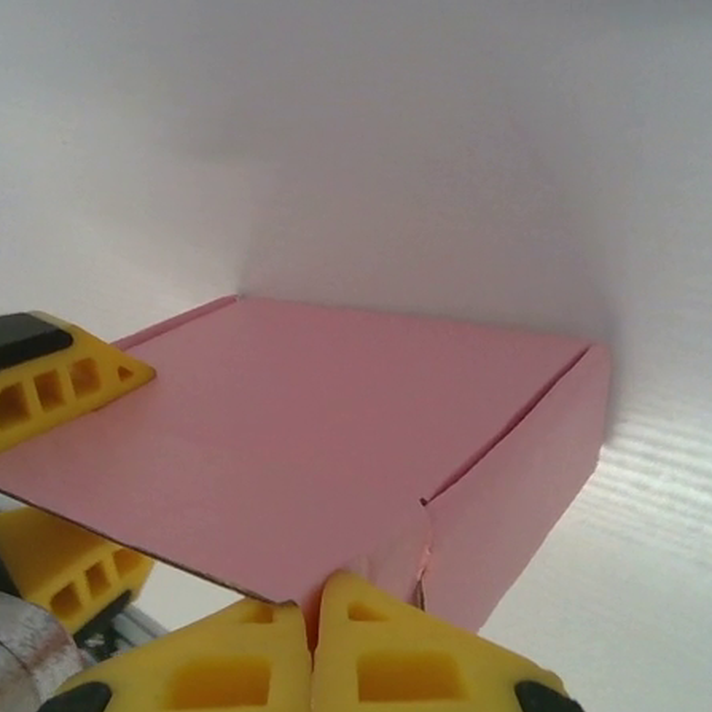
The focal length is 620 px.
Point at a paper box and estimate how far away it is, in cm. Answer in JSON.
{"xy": [317, 422], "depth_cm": 14.2}
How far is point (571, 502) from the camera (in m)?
0.18
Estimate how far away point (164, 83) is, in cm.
24.4
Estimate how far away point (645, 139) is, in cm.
15.2
